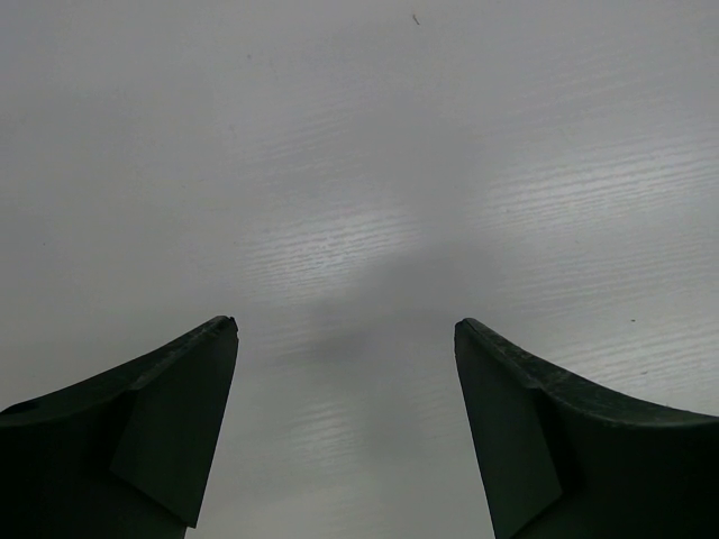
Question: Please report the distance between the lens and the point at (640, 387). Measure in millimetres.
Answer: 234

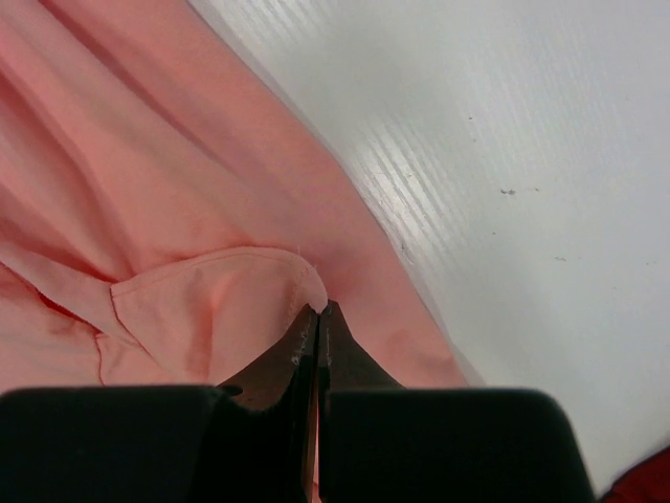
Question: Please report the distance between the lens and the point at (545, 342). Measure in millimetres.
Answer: 210

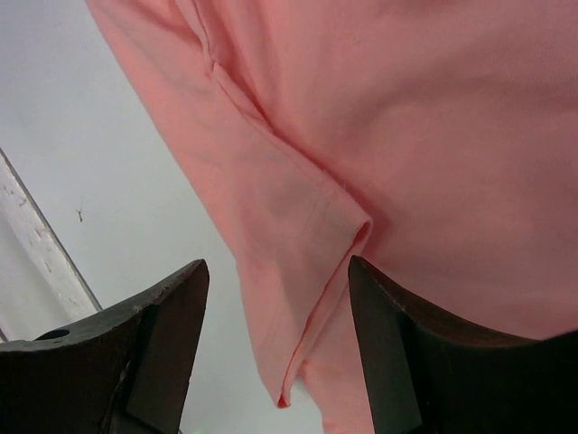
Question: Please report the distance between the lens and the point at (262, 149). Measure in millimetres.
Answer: 167

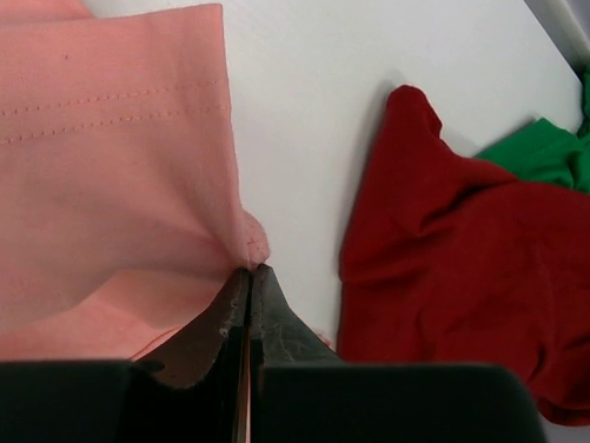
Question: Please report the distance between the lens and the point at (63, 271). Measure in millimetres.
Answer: 167

